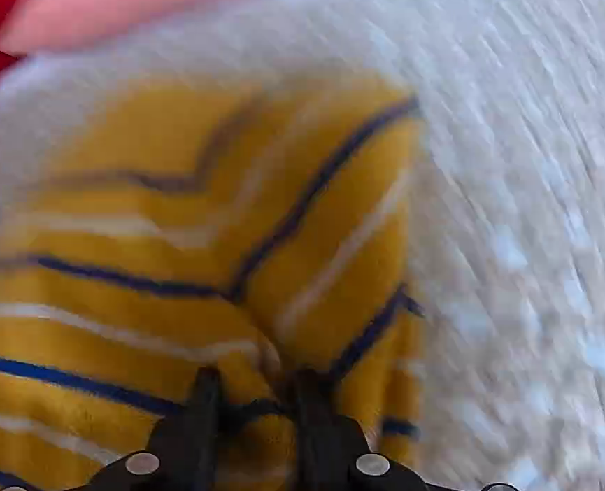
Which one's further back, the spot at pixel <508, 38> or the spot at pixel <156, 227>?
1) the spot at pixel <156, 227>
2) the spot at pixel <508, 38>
2
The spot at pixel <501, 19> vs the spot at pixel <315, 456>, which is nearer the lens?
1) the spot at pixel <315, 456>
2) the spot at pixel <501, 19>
1
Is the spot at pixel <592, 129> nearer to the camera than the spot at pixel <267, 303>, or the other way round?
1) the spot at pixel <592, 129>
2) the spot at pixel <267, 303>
2
